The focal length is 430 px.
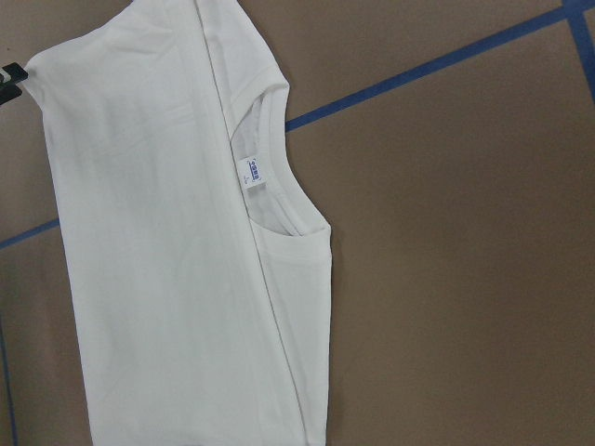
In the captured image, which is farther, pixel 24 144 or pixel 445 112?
pixel 24 144

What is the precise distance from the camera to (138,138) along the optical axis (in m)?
0.507

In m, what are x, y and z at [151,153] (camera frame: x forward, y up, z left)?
(0.496, 0.078, 0.170)

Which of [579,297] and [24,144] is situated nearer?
[579,297]

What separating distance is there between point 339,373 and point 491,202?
19.6 centimetres

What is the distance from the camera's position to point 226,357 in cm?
44.0

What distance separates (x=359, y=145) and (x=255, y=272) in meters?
0.159

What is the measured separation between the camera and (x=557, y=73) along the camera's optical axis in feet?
1.022

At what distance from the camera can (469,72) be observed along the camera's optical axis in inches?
13.35

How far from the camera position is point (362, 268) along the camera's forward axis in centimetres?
37.8

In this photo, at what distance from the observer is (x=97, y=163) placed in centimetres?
53.9

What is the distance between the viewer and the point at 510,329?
323 millimetres

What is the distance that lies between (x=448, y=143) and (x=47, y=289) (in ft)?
1.788

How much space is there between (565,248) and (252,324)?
0.278m

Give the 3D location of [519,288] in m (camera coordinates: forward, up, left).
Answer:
(0.321, -0.050, -0.165)

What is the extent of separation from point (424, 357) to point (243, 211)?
0.708ft

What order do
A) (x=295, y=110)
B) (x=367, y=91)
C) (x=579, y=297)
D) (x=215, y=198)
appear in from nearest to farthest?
1. (x=579, y=297)
2. (x=367, y=91)
3. (x=295, y=110)
4. (x=215, y=198)

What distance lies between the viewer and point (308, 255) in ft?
1.308

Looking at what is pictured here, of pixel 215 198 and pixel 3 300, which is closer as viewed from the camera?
pixel 215 198

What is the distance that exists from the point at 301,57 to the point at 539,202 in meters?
0.244

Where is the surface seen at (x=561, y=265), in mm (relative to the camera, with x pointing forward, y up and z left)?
(308, -31, -189)

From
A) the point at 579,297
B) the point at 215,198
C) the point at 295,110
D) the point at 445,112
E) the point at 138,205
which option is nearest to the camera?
the point at 579,297

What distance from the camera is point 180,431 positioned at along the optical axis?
1.515ft
